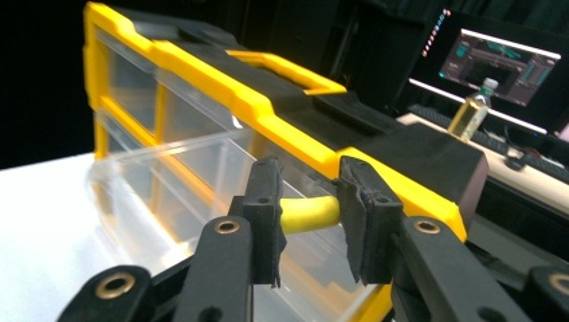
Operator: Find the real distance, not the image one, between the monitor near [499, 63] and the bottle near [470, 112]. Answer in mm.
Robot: 317
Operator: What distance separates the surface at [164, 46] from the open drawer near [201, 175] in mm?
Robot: 130
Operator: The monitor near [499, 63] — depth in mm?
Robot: 1221
